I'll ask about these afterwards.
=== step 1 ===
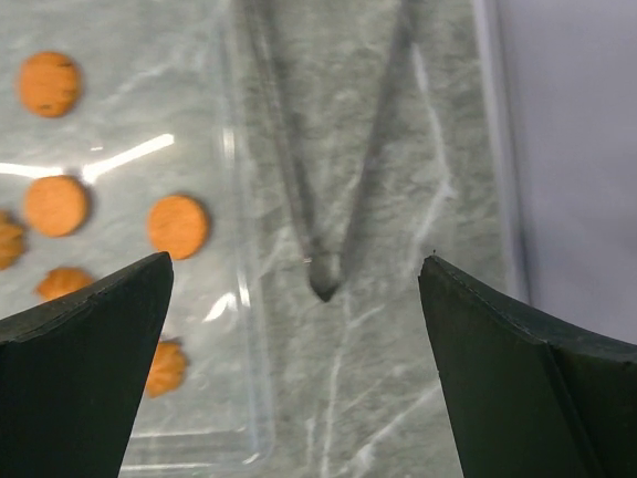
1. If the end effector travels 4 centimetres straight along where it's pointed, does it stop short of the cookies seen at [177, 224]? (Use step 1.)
Yes.
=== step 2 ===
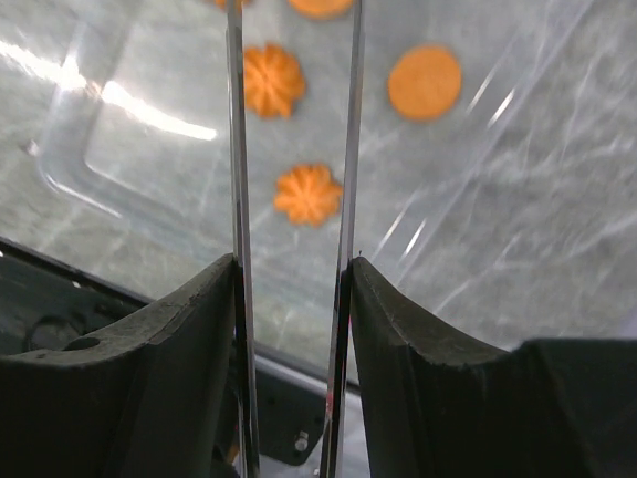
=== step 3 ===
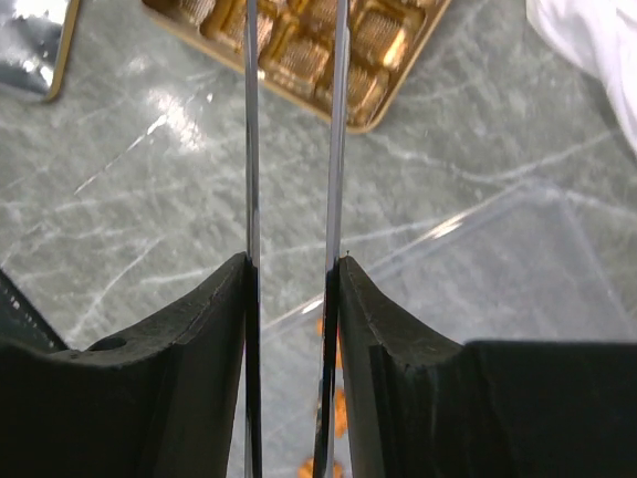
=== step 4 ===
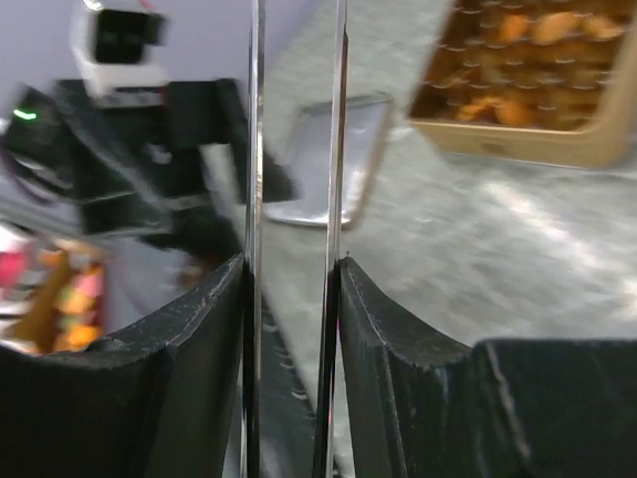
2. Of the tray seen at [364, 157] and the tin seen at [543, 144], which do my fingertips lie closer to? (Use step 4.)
The tin.
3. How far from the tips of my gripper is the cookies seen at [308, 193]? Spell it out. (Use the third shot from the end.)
Thirteen centimetres.
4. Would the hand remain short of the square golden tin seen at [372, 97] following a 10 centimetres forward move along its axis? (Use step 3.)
Yes.
